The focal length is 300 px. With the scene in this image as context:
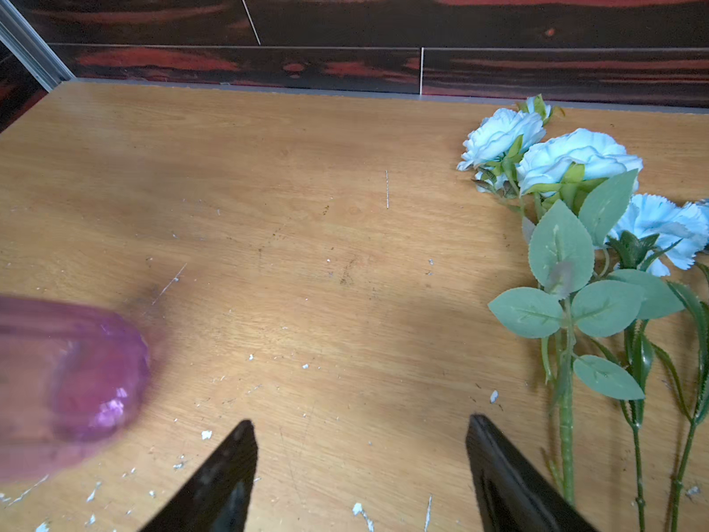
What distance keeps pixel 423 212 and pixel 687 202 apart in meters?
0.23

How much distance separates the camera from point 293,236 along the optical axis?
297 mm

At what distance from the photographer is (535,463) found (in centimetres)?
18.7

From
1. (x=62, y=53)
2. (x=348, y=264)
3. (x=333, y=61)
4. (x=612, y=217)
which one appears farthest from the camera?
(x=62, y=53)

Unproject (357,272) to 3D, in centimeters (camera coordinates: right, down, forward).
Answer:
(0.3, 0.5, 26.8)

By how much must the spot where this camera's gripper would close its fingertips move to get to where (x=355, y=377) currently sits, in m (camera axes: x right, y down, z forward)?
(0.000, 0.029, 0.129)

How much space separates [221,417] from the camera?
0.22 m

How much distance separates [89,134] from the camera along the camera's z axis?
43.8 centimetres

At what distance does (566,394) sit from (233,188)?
1.163 feet

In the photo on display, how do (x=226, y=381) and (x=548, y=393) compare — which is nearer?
(x=548, y=393)

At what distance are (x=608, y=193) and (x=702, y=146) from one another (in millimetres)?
209

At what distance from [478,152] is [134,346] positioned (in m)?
0.34

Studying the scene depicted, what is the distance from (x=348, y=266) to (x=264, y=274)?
80 mm

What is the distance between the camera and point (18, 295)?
0.30 metres

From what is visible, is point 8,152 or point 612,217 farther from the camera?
point 8,152

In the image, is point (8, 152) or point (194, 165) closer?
point (194, 165)

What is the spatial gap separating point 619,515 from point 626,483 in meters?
0.02

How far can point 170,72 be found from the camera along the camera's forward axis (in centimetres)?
49.4

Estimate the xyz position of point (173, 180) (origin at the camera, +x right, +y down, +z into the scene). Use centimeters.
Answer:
(-22.1, -9.7, 36.2)

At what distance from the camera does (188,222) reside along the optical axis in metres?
0.32

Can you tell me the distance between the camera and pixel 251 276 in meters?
0.28

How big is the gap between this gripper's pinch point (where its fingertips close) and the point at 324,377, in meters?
0.14

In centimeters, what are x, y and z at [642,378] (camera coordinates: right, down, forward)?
(18.2, 6.6, 18.8)

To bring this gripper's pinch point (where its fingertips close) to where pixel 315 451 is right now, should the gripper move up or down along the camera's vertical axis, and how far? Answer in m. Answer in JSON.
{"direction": "down", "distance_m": 0.068}

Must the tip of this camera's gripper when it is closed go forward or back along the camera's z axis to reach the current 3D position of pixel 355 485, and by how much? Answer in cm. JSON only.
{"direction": "forward", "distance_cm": 9.7}

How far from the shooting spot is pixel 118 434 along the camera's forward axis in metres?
0.23

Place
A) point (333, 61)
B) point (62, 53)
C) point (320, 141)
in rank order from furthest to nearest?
point (62, 53) → point (333, 61) → point (320, 141)
